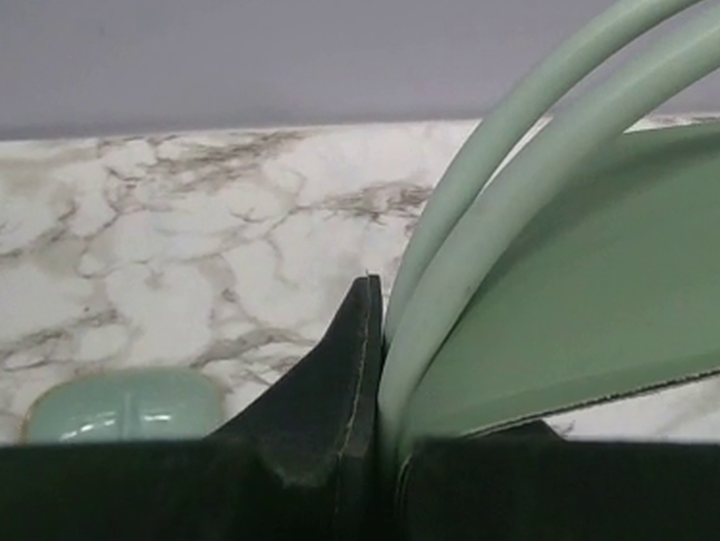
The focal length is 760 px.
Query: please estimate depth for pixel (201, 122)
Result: About 685 mm from the camera.
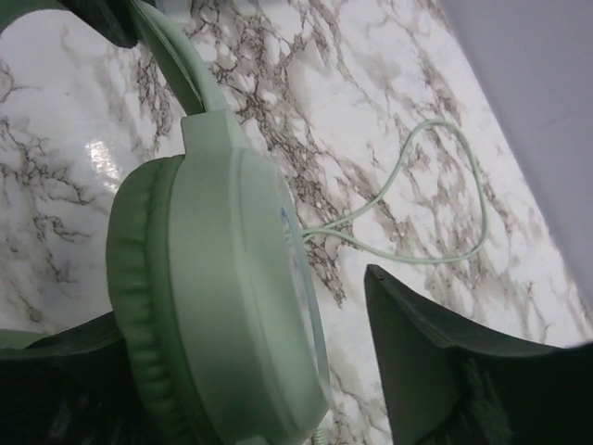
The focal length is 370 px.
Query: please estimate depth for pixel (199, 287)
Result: About 80 mm from the camera.
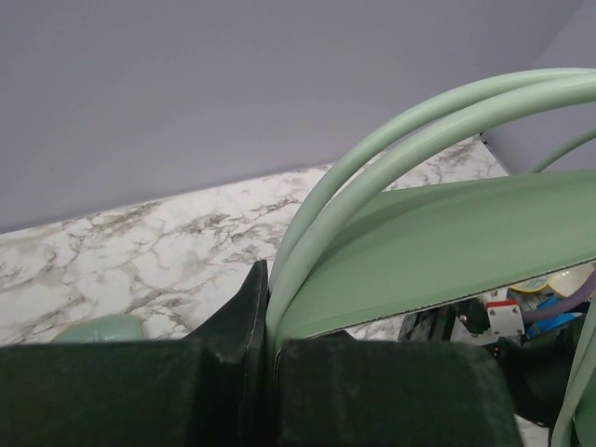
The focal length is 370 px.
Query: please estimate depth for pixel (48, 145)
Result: About 543 mm from the camera.
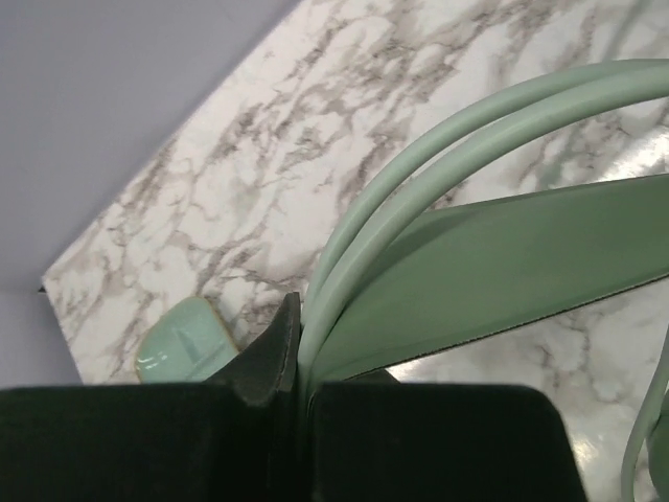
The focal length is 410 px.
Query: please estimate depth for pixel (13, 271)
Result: About 596 mm from the camera.
